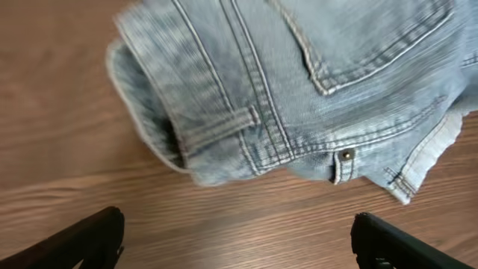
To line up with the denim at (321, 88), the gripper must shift right.
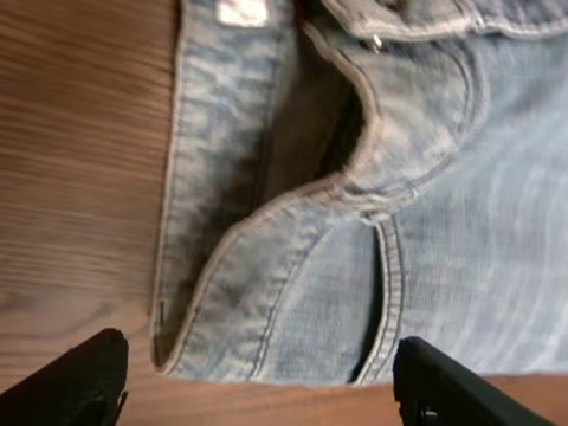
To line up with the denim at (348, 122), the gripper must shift right.
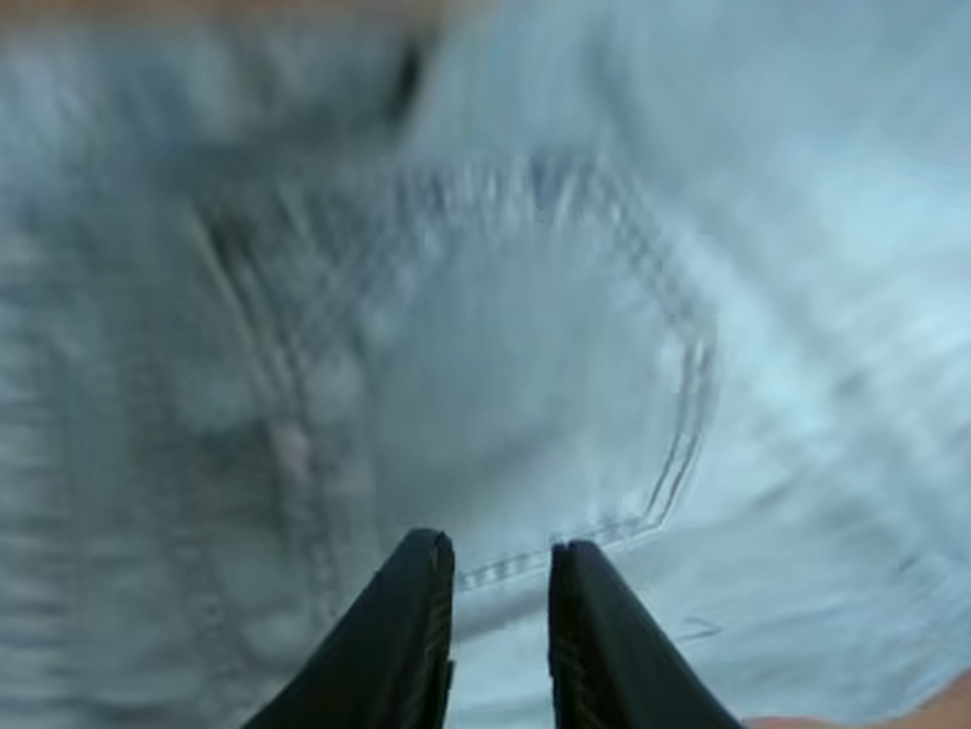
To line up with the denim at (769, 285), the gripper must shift right.
